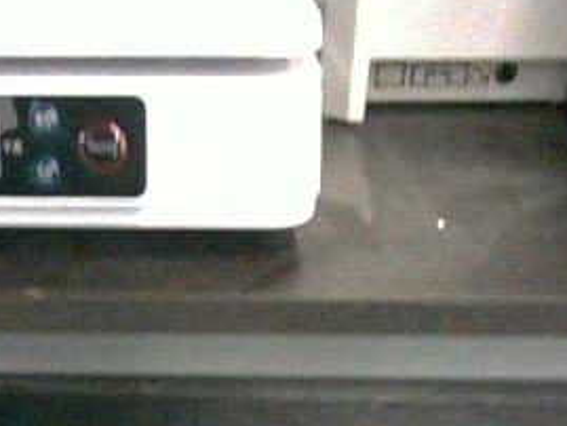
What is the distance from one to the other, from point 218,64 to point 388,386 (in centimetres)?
13.5

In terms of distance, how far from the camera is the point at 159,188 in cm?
30.5

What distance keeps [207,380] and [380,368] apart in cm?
6.5

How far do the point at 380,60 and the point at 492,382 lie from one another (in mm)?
216

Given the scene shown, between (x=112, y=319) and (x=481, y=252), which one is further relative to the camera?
(x=481, y=252)

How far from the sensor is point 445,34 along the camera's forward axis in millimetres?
485

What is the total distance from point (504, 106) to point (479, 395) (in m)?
0.256

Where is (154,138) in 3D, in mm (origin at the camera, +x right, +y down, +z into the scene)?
(-45, -26, 301)

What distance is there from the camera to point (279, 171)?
0.313 metres

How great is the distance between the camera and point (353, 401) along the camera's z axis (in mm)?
325

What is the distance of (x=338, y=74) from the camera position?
48.9cm

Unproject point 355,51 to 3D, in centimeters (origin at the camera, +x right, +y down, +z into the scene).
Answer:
(3.7, -8.4, 47.9)

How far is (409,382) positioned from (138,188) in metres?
0.125

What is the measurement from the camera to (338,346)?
316 millimetres

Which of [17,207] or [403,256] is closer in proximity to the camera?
[17,207]

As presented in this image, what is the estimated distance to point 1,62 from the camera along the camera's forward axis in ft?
0.972

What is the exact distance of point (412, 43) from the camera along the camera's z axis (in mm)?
484

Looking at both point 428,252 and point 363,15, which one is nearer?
point 428,252

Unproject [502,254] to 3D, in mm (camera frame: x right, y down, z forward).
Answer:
(86, 18, 352)

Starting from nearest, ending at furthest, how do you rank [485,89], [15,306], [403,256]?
[15,306]
[403,256]
[485,89]

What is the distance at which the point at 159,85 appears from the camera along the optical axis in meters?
0.298

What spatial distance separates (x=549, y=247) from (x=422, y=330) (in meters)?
0.075

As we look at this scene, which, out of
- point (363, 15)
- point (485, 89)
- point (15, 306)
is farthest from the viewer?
point (485, 89)
